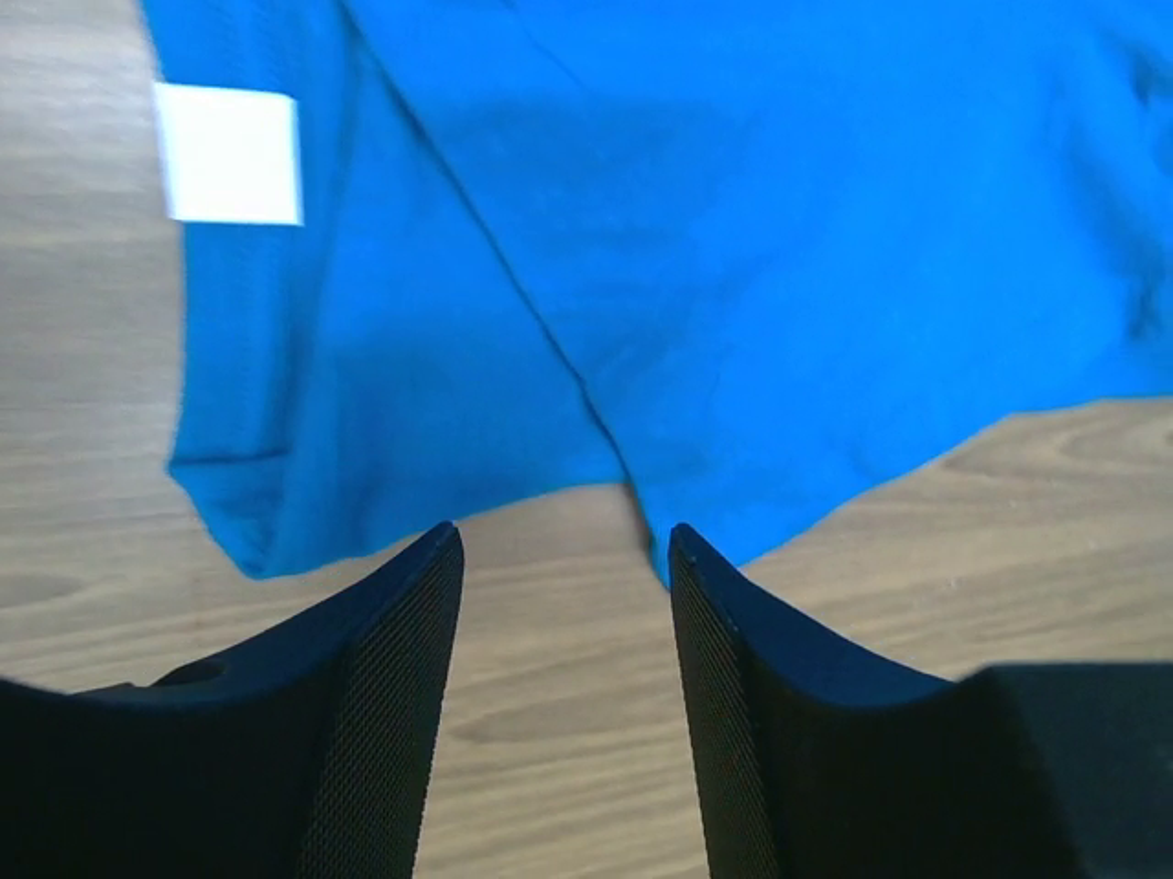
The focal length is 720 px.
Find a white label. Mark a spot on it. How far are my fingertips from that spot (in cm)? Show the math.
Where the fingertips would meet: at (560, 539), depth ≈ 14.9 cm
White label: at (230, 156), depth ≈ 14.5 cm
Ahead = object depth − fingertip depth = 14.5 − 14.9 = -0.4 cm
Right of the fingertips ≈ -6.7 cm
Down from the fingertips ≈ -7.8 cm
Total distance = √(ahead² + right² + down²) = √((-0.4)² + (-6.7)² + (-7.8)²) = 10.3 cm
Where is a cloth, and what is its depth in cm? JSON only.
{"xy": [730, 257], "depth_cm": 18.0}
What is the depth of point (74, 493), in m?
0.17
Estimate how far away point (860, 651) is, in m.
0.08
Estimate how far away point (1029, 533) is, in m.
0.25
